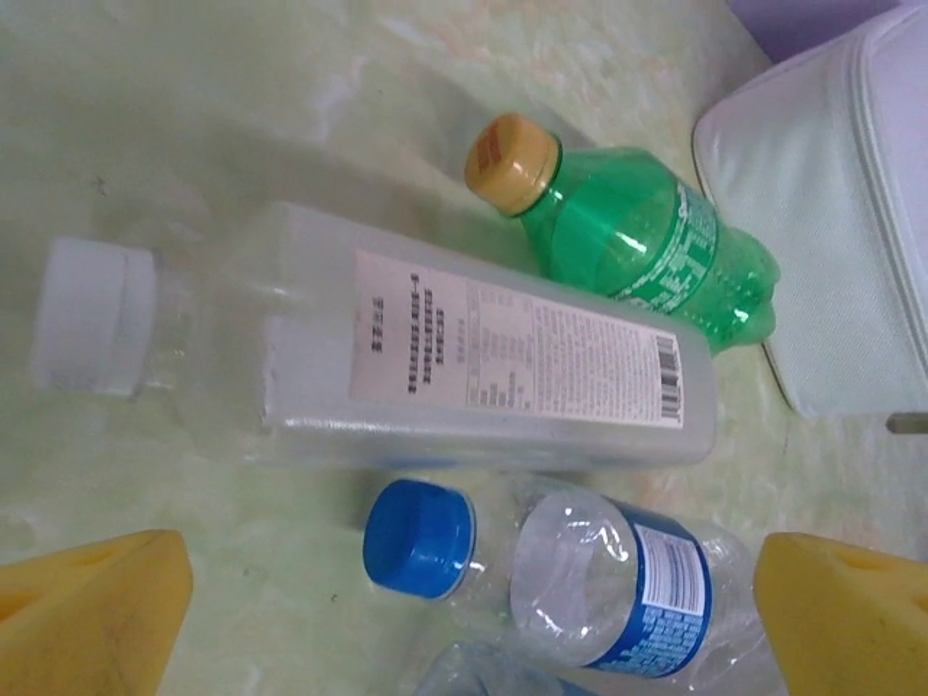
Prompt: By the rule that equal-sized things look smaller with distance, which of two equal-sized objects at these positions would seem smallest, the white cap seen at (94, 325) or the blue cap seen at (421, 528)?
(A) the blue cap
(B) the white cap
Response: A

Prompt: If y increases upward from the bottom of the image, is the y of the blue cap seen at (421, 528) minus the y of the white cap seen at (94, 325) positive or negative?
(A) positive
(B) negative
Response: B

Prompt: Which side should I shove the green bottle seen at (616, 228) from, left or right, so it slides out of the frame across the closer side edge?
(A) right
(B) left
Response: B

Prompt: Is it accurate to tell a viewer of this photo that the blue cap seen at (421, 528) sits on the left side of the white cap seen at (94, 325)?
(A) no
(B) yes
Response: A

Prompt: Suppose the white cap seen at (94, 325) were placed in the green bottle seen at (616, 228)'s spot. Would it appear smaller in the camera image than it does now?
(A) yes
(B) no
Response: A

